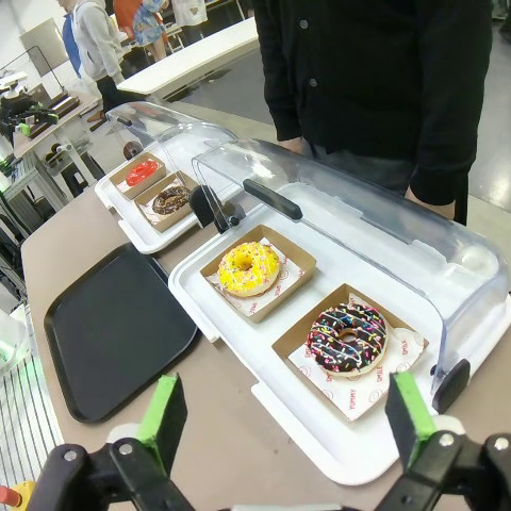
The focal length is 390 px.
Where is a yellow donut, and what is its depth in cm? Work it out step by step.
Pixel: (250, 268)
Opposite edges: (227, 291), (270, 248)
Apparent size = √((270 - 227)² + (291 - 248)²) = 61 px
Physical size ≈ 8.6 cm
Depth = focal length × physical size / apparent size = 390 × 8.6 / 61 = 55.0 cm
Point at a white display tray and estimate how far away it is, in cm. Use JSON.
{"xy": [357, 451], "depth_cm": 36.5}
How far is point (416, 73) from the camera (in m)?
0.460
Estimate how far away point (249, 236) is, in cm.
60.9
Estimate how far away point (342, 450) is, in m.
0.373
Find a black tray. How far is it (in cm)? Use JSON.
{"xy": [117, 327], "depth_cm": 66.7}
